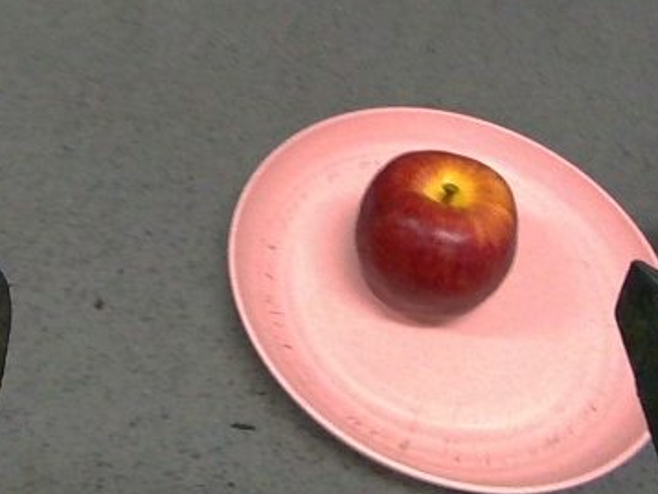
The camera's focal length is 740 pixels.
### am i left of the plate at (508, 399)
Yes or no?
yes

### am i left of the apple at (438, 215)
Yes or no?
yes

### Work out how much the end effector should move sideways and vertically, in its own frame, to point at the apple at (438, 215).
It's 80 millimetres right and 123 millimetres down in the gripper's frame.

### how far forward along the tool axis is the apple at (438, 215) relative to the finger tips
The apple at (438, 215): 194 millimetres.

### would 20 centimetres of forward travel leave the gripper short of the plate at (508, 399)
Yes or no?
no

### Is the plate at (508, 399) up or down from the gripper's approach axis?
Move down.

